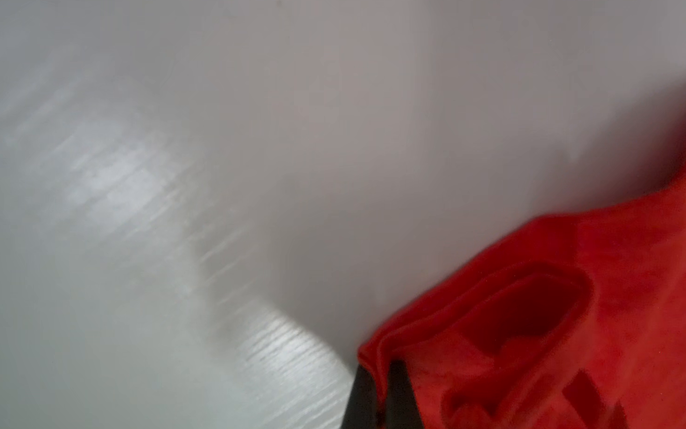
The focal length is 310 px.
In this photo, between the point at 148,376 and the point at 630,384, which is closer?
the point at 148,376

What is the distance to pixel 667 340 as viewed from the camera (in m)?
0.11

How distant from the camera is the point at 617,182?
3.18 inches

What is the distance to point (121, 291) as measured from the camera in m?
0.07

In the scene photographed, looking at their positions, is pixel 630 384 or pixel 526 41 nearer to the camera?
pixel 526 41

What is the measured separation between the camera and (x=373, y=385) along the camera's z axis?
3.29 inches

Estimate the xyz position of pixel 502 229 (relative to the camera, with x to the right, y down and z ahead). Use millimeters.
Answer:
(44, 4, 82)

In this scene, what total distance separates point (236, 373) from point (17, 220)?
0.06m

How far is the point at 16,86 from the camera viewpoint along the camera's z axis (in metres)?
0.06

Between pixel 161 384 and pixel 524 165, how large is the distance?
0.11 metres

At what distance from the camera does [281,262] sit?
7.6 centimetres

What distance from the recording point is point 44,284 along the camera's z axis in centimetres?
7.0

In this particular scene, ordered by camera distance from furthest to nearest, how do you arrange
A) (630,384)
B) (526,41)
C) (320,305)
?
(630,384) → (320,305) → (526,41)

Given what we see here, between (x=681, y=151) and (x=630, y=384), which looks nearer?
(x=681, y=151)

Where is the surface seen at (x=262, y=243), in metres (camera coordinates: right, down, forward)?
(-0.018, 0.006, 0.073)

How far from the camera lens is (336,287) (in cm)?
8.1

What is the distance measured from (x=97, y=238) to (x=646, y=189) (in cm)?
13.9

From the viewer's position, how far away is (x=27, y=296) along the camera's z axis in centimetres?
7.1

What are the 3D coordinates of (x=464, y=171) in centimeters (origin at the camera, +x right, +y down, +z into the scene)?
(2.9, -1.0, 7.3)

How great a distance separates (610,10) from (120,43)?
0.10m

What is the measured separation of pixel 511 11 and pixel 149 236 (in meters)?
0.09

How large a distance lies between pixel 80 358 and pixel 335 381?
63 mm

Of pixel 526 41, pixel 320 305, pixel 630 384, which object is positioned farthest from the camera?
pixel 630 384
